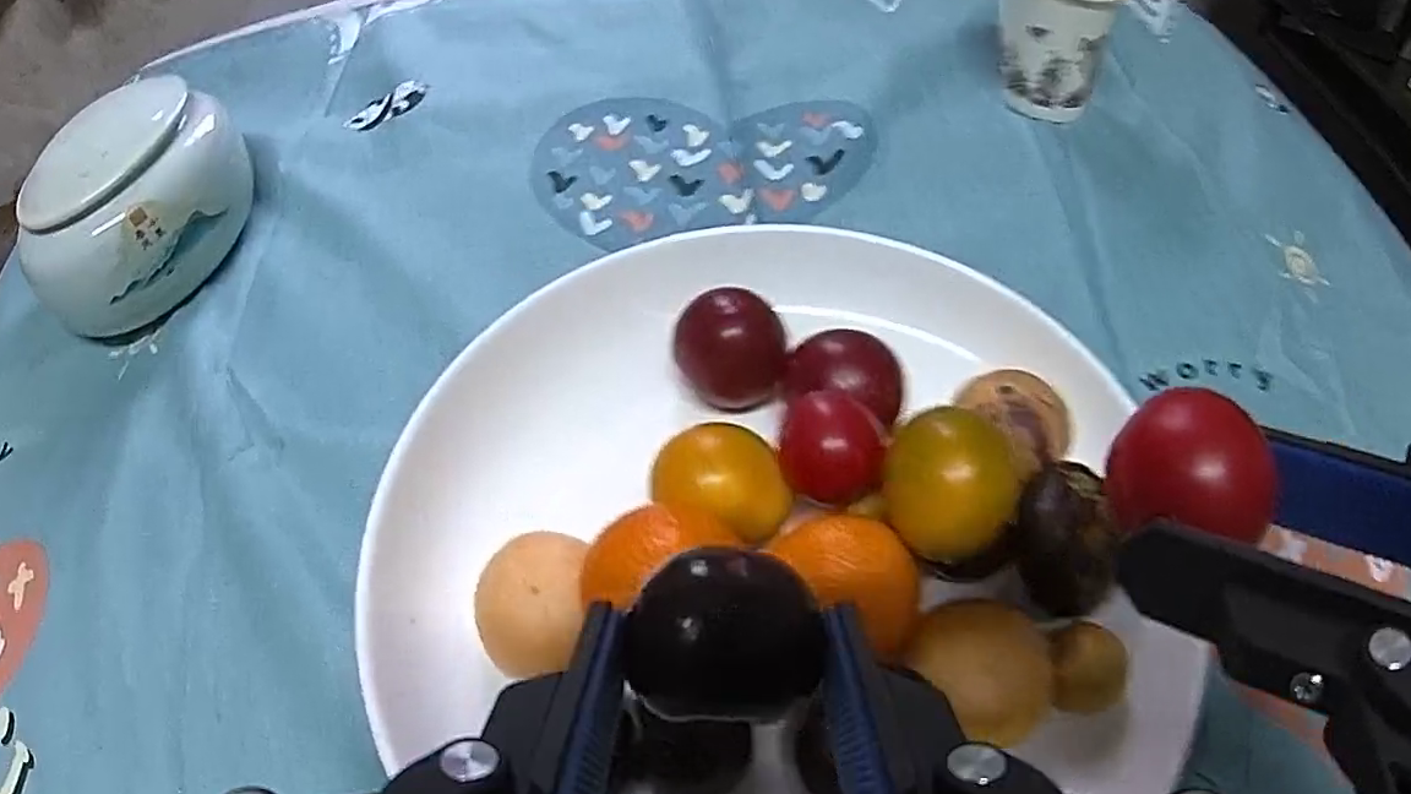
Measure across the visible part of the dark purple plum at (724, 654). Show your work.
Real size ~ 2.8 cm
Opposite edges: (720, 720), (731, 548)
Size in the image = sqrt((731 - 720)**2 + (720 - 548)**2) = 172 px
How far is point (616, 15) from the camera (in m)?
0.409
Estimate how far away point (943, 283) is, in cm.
25.9
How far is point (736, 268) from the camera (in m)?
0.267
